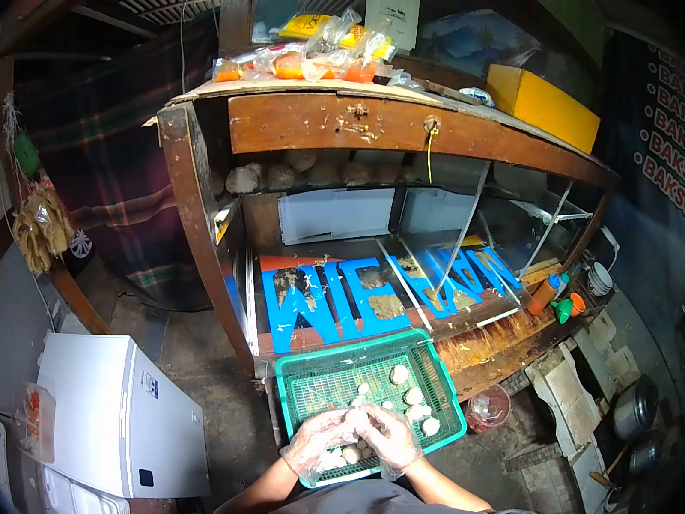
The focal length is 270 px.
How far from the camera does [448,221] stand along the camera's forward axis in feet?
3.022

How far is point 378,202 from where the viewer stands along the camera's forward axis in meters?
0.848

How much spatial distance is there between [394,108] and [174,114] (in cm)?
24.2

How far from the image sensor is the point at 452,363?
0.691 metres

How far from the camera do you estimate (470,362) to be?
2.282 ft

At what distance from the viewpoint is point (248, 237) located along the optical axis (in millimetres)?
772

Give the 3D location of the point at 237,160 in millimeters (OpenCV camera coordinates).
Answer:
(-258, -238, 588)

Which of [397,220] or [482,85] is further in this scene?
[397,220]

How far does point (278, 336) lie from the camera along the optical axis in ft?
1.856

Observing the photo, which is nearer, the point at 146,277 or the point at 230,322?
the point at 230,322

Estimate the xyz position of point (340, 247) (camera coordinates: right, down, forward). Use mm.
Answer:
(-7, -29, 838)

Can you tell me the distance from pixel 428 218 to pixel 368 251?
0.858 feet

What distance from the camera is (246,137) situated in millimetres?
253

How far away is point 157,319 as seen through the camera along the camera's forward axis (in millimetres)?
1575

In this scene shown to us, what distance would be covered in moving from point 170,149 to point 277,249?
2.018 feet

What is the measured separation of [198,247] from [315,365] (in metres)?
0.357

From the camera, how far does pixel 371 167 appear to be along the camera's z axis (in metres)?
0.693

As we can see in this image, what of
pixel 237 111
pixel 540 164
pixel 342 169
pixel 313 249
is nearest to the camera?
pixel 237 111

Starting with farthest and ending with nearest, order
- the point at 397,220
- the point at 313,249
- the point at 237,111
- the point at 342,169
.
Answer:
1. the point at 397,220
2. the point at 313,249
3. the point at 342,169
4. the point at 237,111

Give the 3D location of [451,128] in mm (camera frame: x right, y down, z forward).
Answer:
(151, -174, 310)

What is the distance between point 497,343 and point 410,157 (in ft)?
2.193

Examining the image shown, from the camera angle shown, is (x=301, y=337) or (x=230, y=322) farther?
(x=301, y=337)

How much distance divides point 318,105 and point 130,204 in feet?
2.481
